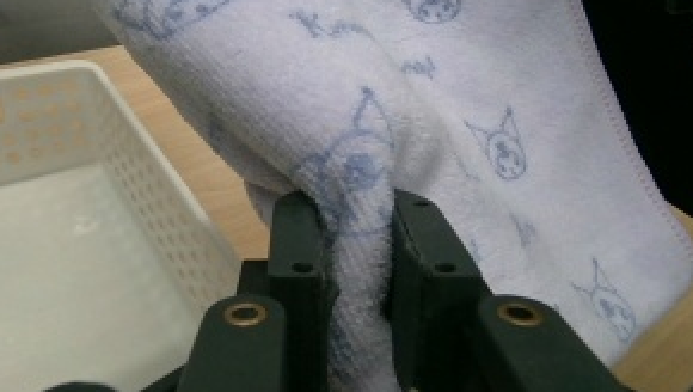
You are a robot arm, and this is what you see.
Q: Which is closer to the camera if you compare the cloth near column 362, row 230 and pixel column 691, row 328?
A: the cloth near column 362, row 230
Q: Is pixel column 77, row 299 more in the foreground than pixel column 677, row 371? Write 1 for yes and 0 for no.
A: 1
Q: Which one is closer to the lens, pixel column 512, row 87 or pixel column 376, row 295, in this image?
A: pixel column 376, row 295
Q: does pixel column 548, row 132 exceed 0.3 metres in distance from the camera
Write 1 for yes and 0 for no.
A: 0
Q: Along the viewing direction, how far away is pixel column 491, row 161? Report lengths in m.
A: 0.175 metres
Q: Estimate the real-world distance between pixel column 77, row 299 and the cloth near column 362, row 230. Report lengths in m.
A: 0.265 metres
